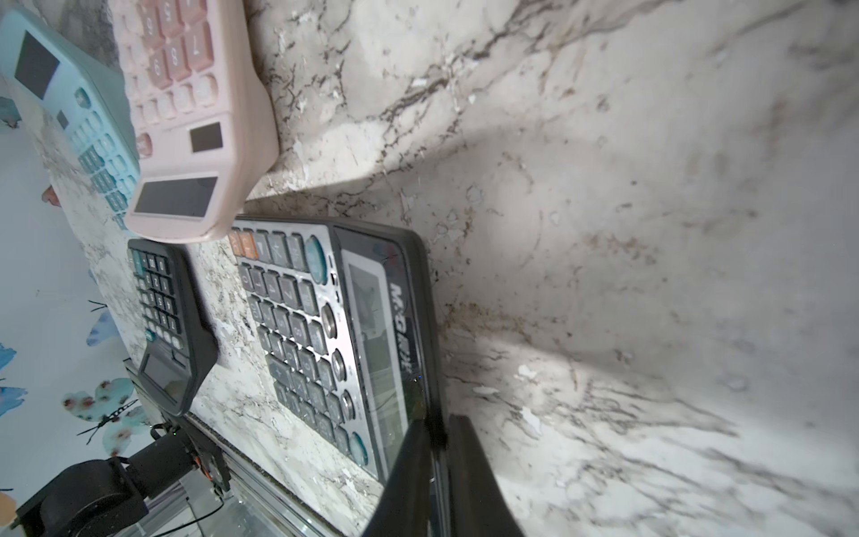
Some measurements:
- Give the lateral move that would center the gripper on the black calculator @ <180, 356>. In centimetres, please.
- 23.5 cm to the left
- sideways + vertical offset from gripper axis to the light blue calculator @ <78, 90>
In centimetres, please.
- 24.3 cm to the left, 9.7 cm up
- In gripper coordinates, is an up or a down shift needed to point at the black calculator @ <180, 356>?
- down
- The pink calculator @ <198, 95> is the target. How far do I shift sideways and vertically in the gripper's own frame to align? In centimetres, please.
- 10.4 cm to the left, 9.2 cm up
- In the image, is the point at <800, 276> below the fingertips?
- no
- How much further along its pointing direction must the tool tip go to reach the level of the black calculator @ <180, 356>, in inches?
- about 5.9 in
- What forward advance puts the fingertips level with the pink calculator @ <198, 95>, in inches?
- about 3.4 in
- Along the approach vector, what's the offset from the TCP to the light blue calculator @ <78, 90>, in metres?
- about 0.168 m
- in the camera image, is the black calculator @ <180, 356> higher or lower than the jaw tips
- higher
